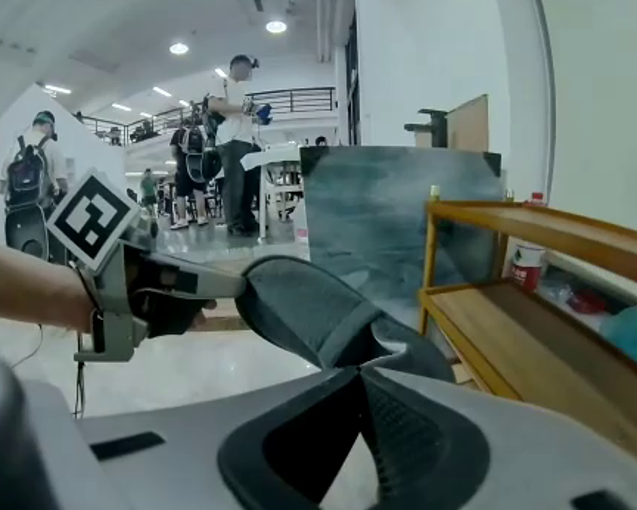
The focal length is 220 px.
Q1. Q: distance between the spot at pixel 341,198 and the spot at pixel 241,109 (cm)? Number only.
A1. 213.5

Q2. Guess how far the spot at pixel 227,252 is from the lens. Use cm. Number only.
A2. 180.6

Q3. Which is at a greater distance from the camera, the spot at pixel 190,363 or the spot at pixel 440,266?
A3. spot at pixel 190,363

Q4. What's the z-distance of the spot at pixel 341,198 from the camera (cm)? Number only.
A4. 48.6

